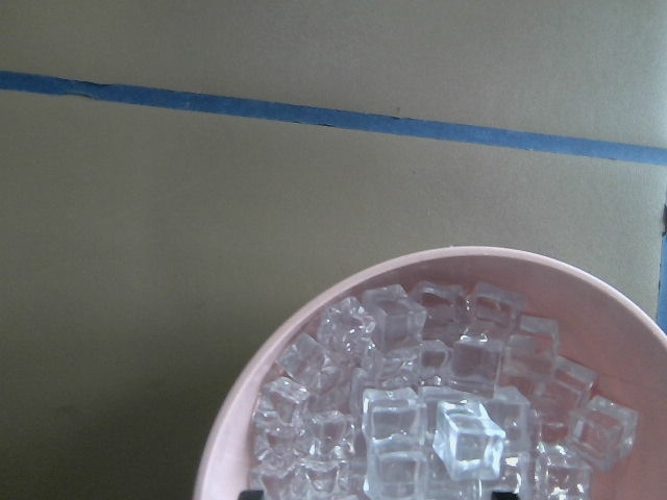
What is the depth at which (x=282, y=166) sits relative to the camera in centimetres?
27.1

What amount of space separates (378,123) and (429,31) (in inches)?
2.43

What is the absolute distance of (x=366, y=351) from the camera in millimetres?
222

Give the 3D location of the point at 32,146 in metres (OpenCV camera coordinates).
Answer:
(-0.163, -0.055, 0.259)

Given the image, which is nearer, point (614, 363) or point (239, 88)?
point (614, 363)

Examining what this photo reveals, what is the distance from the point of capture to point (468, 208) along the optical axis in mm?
280

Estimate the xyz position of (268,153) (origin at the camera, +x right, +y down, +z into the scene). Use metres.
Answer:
(-0.037, -0.053, 0.271)

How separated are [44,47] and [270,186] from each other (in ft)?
0.469

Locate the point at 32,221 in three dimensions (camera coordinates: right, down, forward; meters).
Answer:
(-0.163, -0.015, 0.259)

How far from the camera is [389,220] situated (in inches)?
10.93

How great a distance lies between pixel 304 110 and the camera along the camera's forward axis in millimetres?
273

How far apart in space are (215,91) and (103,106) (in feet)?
0.199

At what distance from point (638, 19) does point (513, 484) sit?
0.910ft

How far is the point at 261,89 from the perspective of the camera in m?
0.271

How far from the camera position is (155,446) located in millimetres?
264

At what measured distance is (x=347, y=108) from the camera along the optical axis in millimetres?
275

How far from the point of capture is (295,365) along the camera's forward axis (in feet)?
0.712

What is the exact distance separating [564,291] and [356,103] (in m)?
0.150

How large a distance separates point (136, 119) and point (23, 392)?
6.28 inches

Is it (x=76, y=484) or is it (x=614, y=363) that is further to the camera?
(x=76, y=484)
